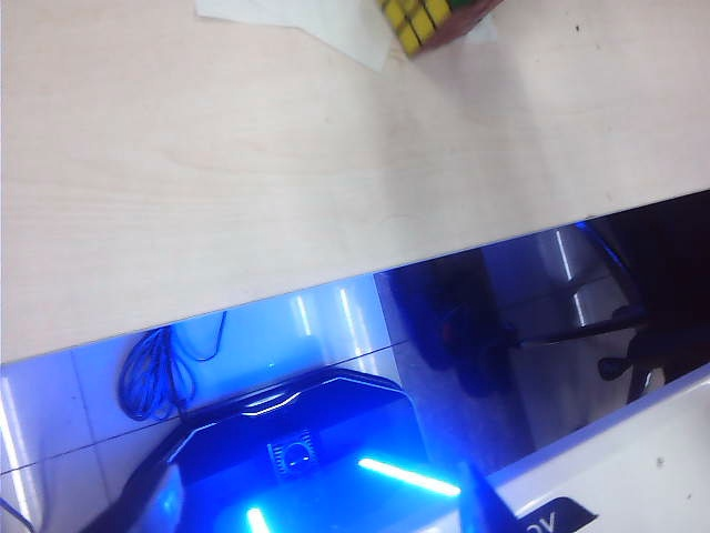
Fingertips to the paper at (353, 27): how far? [cm]

30.6 centimetres

